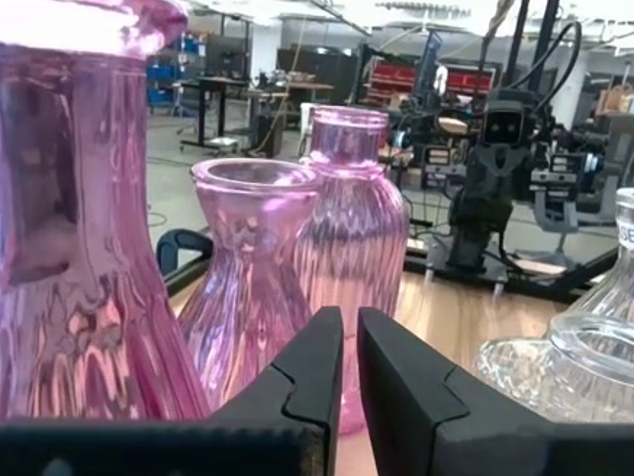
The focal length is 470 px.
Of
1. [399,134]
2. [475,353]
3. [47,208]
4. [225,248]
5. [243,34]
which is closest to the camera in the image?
[47,208]

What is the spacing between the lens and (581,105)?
16.037ft

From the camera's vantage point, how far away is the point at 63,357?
0.072 meters

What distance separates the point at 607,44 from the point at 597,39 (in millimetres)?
108

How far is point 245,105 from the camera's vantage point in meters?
6.223

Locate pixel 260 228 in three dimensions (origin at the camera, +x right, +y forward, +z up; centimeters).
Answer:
(-1.6, 13.2, 0.3)

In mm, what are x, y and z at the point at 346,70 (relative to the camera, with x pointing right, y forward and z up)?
(325, 5332, 1889)

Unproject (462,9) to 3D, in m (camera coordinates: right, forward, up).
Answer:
(1.495, 4.878, 2.358)

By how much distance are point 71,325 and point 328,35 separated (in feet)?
18.843

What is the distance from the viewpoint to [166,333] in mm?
84

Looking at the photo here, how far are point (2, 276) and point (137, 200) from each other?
21 millimetres

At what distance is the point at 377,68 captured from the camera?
4792 mm

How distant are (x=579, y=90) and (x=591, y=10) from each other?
0.801m

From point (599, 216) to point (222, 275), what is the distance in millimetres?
3407

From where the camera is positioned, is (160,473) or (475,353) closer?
(160,473)

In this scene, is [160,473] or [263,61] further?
[263,61]

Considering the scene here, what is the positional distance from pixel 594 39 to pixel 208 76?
4287 mm

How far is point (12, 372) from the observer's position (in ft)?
0.225

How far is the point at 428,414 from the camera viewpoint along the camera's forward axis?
62 millimetres

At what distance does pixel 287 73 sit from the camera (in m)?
5.558

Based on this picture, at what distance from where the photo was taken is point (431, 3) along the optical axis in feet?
16.246

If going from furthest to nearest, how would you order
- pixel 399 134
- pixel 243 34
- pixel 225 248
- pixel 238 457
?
pixel 243 34 → pixel 399 134 → pixel 225 248 → pixel 238 457

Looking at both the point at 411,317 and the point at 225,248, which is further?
the point at 411,317
